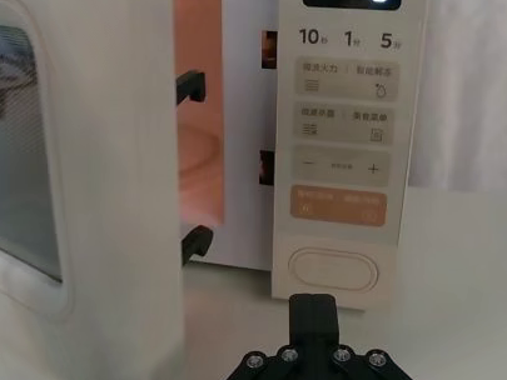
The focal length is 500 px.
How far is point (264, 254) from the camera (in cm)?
32.9
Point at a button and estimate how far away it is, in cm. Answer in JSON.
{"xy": [336, 273], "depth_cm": 31.9}
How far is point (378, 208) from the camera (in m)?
0.299
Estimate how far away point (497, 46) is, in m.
0.573
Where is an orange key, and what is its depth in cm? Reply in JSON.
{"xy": [338, 205], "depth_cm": 30.3}
